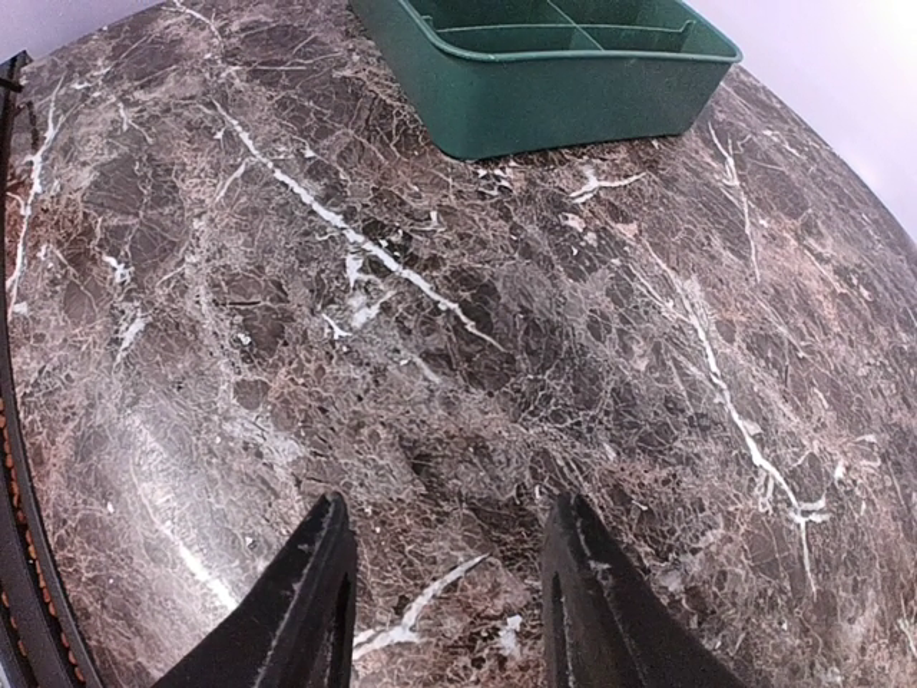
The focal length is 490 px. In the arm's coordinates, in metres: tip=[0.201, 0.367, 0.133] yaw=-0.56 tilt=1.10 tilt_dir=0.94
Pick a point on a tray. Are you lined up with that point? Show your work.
Tray: at (502, 78)
Going straight down, the gripper lands at: (412, 558)
Error right in the image ≈ 0.034 m
Error up in the image ≈ 0.216 m
Image right, in the arm's axes = (cos(yaw), sin(yaw)) = (cos(-0.56), sin(-0.56)) = (0.847, -0.531)
Image up, in the arm's axes = (-sin(yaw), cos(yaw)) = (0.531, 0.847)
Move = error right · image right + error up · image up = 0.034 · (0.847, -0.531) + 0.216 · (0.531, 0.847) = (0.143, 0.165) m
New position = tip + move = (0.201, 0.367) + (0.143, 0.165) = (0.344, 0.532) m
Distance to move = √(0.143² + 0.165²) = 0.218 m
Lined up (within 0.02 m)? 0.218 ≥ 0.02, so no
